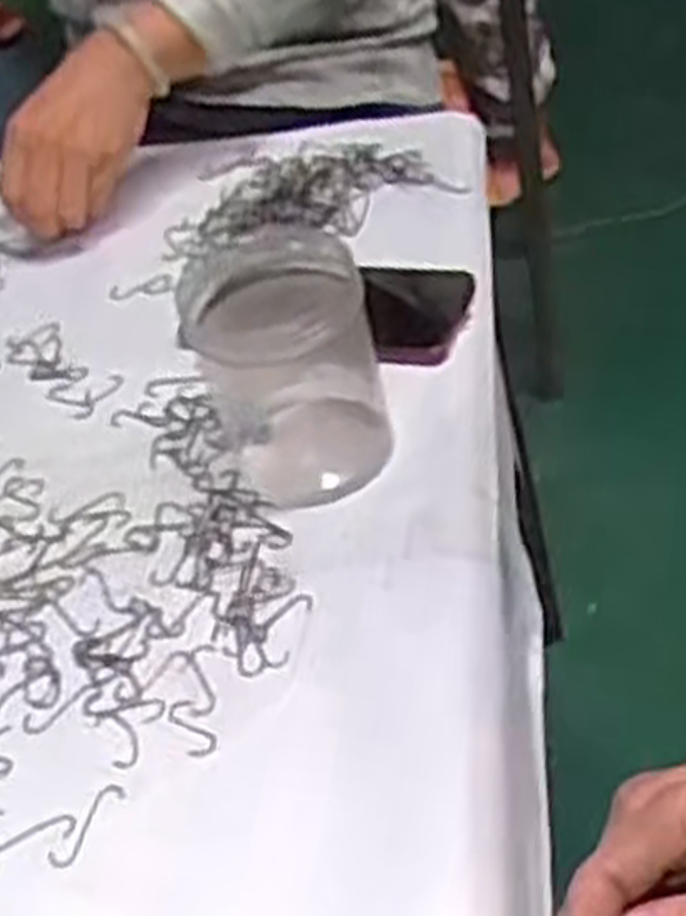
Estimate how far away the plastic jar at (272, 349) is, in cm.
66.6
